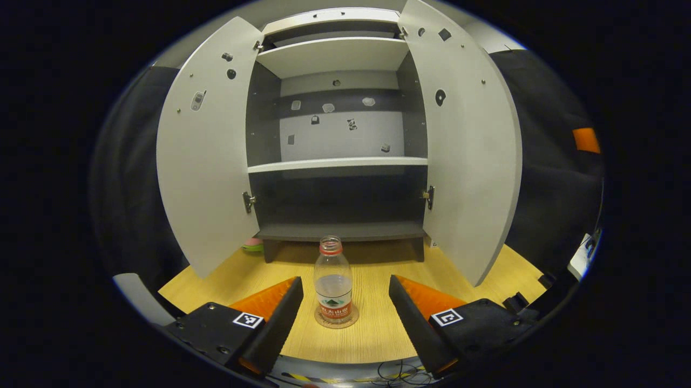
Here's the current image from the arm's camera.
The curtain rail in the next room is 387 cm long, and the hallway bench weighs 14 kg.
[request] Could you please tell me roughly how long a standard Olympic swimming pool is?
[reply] 50 metres
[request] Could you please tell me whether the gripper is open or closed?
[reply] The gripper is open.
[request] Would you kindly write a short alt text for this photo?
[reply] A fisheye view of a gripper reaching towards a clear bottle in front of an open cabinet.
[request] How distant is the open cabinet seen at (337, 161) from the bottle seen at (333, 283) in inches? Answer in a sentence.
[reply] A string stretched from the bottle seen at (333, 283) to the open cabinet seen at (337, 161) would measure 11.2 inches.
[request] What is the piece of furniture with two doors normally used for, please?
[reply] Storing things
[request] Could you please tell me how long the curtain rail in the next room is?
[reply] The curtain rail in the next room is 387 cm long.
